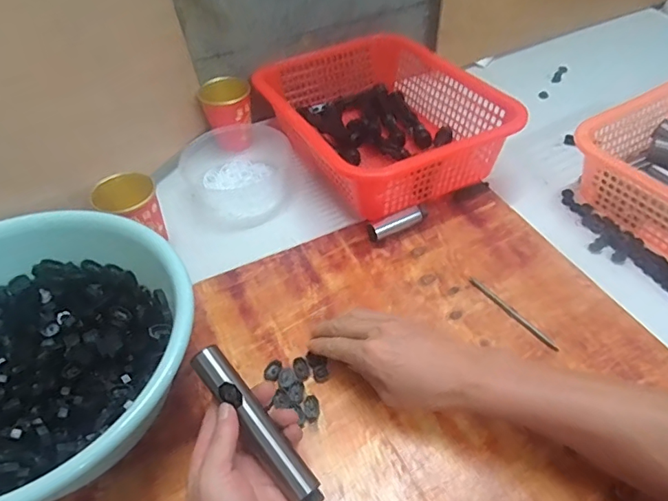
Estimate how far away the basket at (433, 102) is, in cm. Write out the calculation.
Edges: (251, 79), (527, 121)
Real size ~ 38.8 cm
Apparent size = sqrt((527 - 251)**2 + (121 - 79)**2) = 279 px
Focal length ~ 490 px
Distance = focal length * real size / apparent size = 490 * 38.8 / 279 = 68.1 cm
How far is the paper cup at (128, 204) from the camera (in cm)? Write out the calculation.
Edges: (90, 196), (166, 229)
Real size ~ 10.0 cm
Apparent size = sqrt((166 - 90)**2 + (229 - 196)**2) = 83 px
Distance = focal length * real size / apparent size = 490 * 10.0 / 83 = 59.0 cm
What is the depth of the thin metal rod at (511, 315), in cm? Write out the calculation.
Edges: (469, 278), (558, 351)
Real size ~ 12.1 cm
Apparent size = sqrt((558 - 469)**2 + (351 - 278)**2) = 115 px
Distance = focal length * real size / apparent size = 490 * 12.1 / 115 = 51.6 cm
